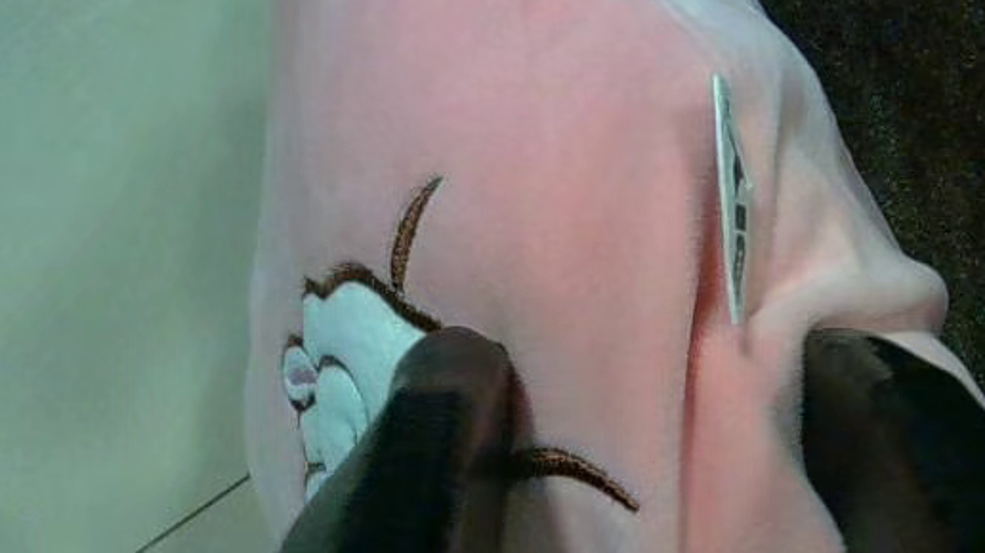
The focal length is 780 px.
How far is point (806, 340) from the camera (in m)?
0.089
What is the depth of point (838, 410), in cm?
8.0
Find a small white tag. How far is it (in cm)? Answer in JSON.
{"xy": [732, 170], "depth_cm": 9.0}
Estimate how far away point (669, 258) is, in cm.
8.8
